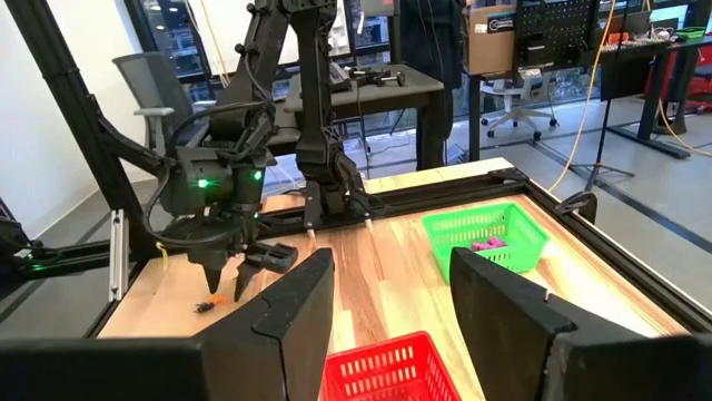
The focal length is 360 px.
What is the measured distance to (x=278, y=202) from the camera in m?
0.801

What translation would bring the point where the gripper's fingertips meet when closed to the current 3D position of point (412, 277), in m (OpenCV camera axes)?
(0.062, 0.095, 0.419)

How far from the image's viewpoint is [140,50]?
3139mm

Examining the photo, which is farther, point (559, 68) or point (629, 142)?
point (629, 142)

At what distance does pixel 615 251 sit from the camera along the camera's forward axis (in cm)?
49.9

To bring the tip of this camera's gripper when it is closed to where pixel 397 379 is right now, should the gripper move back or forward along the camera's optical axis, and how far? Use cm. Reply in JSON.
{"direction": "forward", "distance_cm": 25.8}

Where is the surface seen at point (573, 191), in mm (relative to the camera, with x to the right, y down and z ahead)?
(1369, -59, 2327)

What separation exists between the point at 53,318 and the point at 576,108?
4.364 meters

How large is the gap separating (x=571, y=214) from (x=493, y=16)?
1855 mm

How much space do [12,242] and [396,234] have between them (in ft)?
2.281

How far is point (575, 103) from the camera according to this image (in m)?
3.467

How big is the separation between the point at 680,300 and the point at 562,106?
3.637 metres

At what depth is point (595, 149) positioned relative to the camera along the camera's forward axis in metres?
2.806

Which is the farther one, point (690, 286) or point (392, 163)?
point (392, 163)

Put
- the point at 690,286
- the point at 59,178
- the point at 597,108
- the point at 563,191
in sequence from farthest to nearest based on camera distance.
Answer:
the point at 597,108, the point at 59,178, the point at 563,191, the point at 690,286

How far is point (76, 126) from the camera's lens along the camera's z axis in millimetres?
543

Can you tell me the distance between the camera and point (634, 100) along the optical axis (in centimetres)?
361.3

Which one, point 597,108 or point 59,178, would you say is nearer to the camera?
point 59,178

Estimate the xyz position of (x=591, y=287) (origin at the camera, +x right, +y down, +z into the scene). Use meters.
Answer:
(0.295, 0.114, 0.462)

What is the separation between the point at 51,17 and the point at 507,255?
71.1 cm

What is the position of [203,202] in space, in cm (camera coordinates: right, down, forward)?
(-18.5, 0.2, 41.4)

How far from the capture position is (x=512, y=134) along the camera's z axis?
335.1 cm

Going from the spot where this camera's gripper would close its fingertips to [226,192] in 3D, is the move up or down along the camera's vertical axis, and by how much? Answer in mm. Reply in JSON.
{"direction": "up", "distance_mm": 28}

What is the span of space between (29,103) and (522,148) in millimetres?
3857

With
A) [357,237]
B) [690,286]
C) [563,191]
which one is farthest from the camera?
[563,191]

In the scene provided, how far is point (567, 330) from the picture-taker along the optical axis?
5.9 centimetres

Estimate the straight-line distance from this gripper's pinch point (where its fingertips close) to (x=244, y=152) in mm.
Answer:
375
